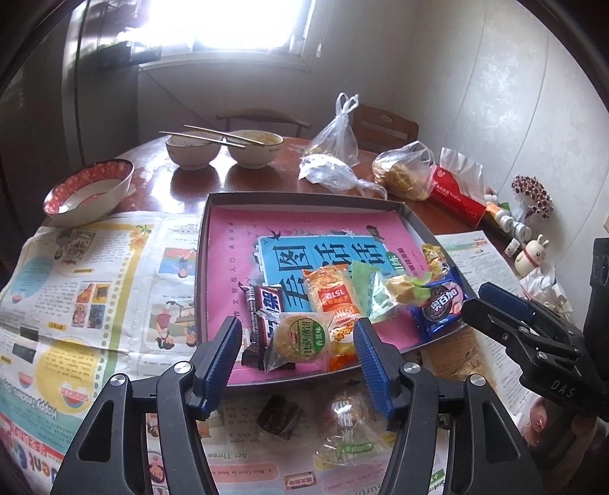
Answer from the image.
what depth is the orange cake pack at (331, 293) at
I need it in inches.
8.0 in, roughly.
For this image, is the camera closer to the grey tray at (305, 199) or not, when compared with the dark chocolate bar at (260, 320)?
No
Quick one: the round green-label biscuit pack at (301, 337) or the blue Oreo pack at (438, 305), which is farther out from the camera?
The blue Oreo pack is further.
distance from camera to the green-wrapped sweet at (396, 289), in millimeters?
Around 215 mm.
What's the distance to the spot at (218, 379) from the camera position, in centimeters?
7.8 cm.
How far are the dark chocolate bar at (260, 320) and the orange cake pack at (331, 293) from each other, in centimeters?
The distance is about 6.7 cm.
